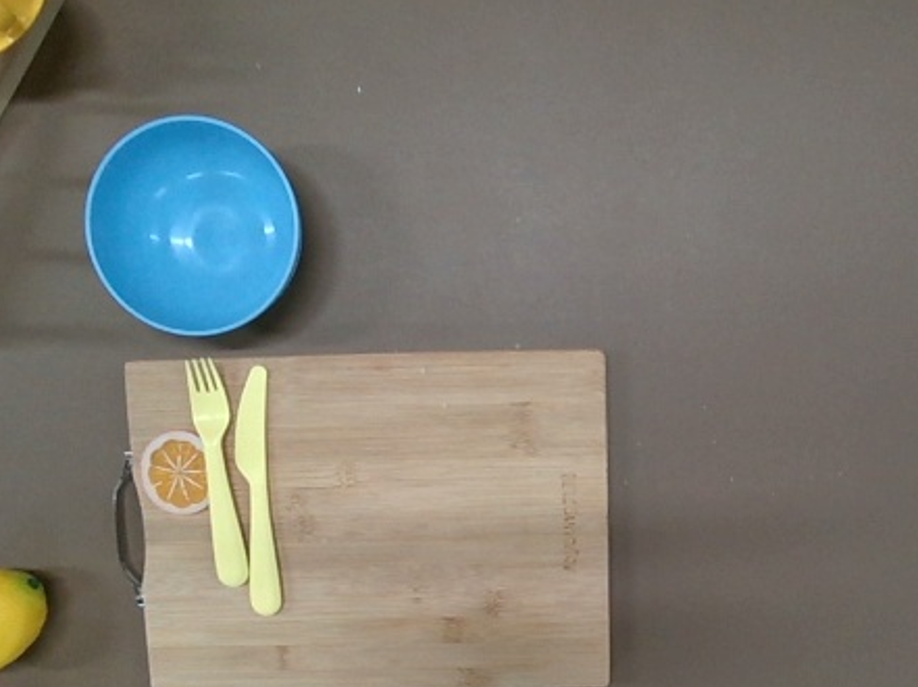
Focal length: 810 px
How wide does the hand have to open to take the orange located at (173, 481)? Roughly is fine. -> It measures about 46 millimetres.
